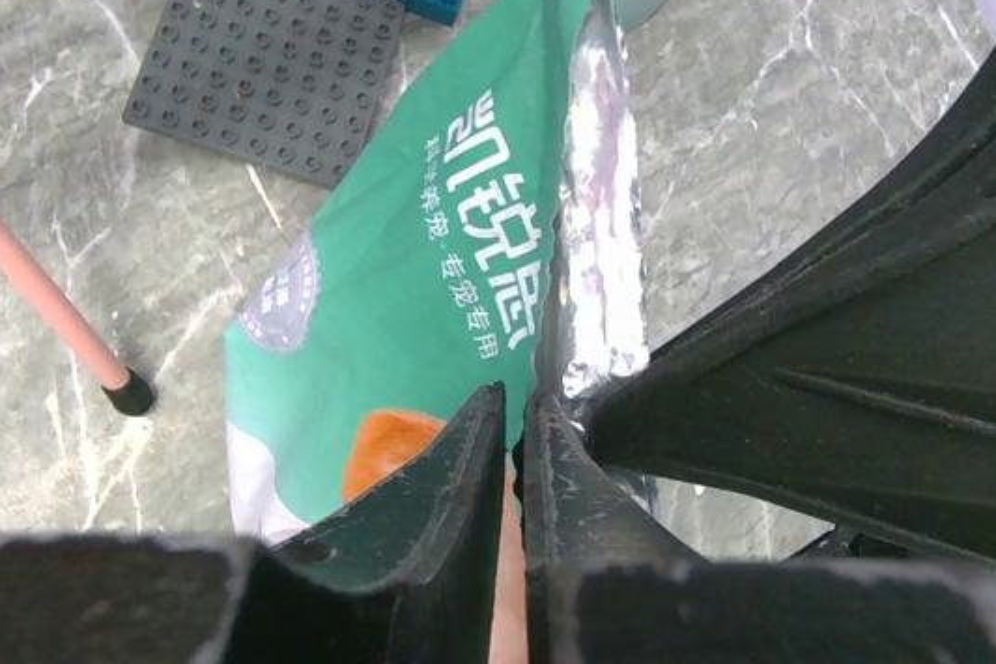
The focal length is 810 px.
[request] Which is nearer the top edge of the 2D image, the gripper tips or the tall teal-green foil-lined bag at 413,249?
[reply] The tall teal-green foil-lined bag at 413,249 is nearer the top of the 2D image than the gripper tips.
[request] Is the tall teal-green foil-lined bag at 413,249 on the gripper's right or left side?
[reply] Easy: left.
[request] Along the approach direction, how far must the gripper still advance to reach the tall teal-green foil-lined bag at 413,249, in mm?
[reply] I'd say 52mm.
